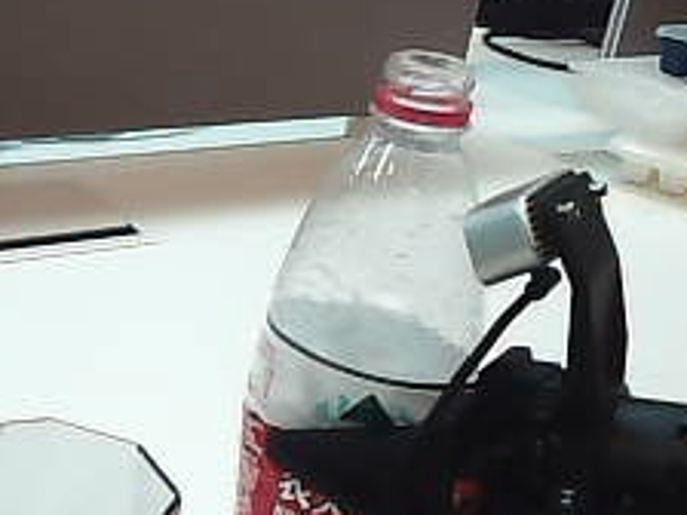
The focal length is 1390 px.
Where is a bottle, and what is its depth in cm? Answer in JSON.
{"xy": [375, 298], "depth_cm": 46.0}
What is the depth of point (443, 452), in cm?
44.6
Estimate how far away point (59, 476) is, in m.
0.46
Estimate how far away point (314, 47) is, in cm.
110.4
